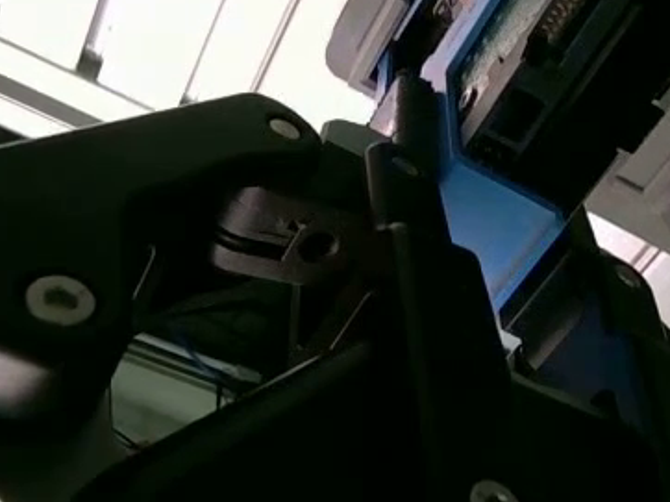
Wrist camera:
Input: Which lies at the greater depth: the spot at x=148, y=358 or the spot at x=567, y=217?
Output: the spot at x=148, y=358
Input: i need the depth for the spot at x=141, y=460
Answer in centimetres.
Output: 6.8 centimetres
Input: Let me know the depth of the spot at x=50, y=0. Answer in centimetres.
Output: 27.5 centimetres
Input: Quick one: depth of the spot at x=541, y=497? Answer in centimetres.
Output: 7.0 centimetres
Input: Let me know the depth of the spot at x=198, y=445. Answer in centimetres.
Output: 7.0 centimetres
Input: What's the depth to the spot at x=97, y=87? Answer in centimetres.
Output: 29.3 centimetres
